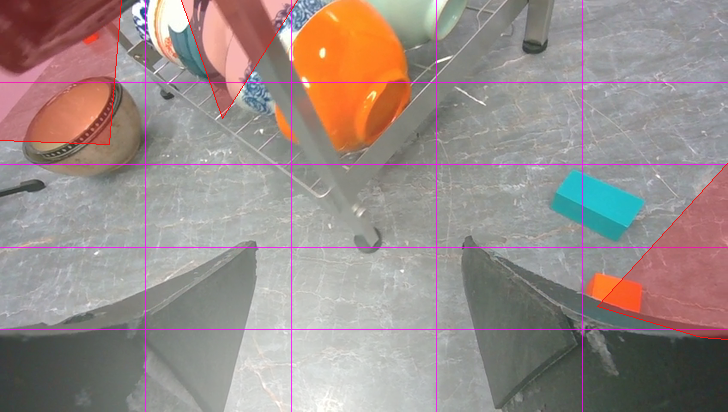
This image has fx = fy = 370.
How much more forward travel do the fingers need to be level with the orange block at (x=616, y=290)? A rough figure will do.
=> 2 centimeters
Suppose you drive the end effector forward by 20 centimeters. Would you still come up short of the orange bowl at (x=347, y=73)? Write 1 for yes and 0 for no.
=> 0
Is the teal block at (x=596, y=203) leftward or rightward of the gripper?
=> right
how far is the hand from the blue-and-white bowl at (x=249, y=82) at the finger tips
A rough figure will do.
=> 19 centimeters
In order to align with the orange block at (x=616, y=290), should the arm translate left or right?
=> right
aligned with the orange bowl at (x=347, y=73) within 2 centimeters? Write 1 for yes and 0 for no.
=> 1
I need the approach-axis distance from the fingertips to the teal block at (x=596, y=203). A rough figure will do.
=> 8 centimeters
